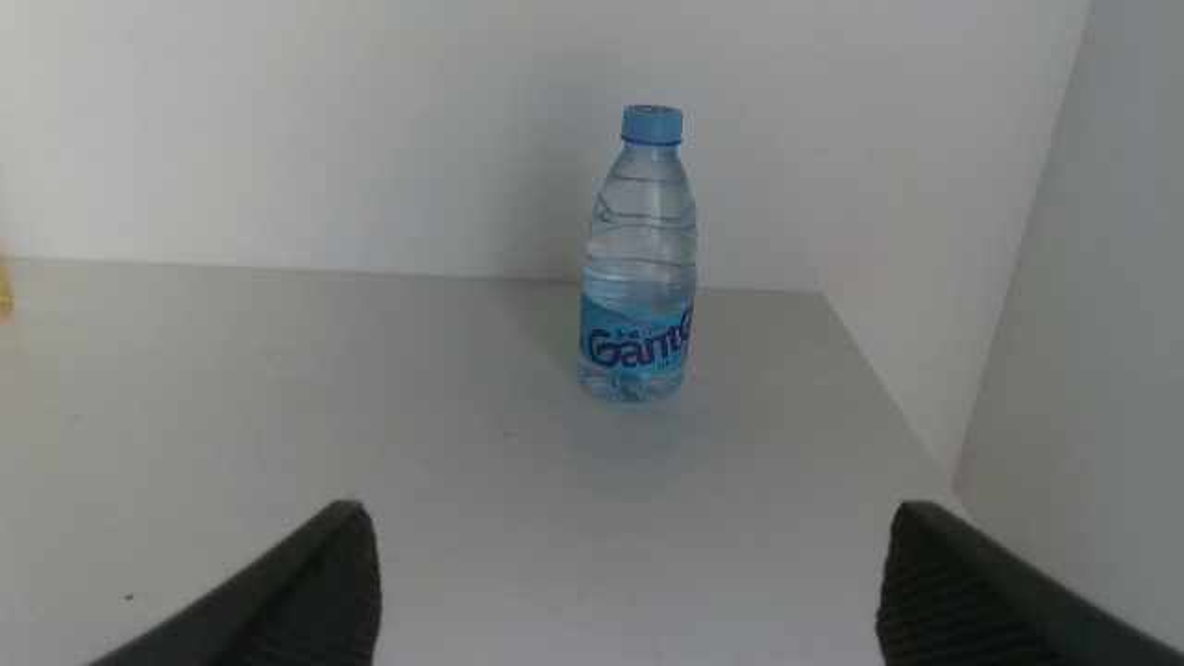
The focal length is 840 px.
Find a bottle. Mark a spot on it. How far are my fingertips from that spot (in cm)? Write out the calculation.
Where the fingertips would meet: at (637, 554), depth ≈ 11.9 cm
Bottle: at (639, 265), depth ≈ 47.2 cm
Ahead = object depth − fingertip depth = 47.2 − 11.9 = 35.3 cm
Right of the fingertips ≈ 2.1 cm
Down from the fingertips ≈ -6.9 cm
Distance = √(ahead² + right² + down²) = √(35.3² + 2.1² + (-6.9)²) = 36.0 cm
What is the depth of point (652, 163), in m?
0.465
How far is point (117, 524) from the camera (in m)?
0.377
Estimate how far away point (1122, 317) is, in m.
0.557
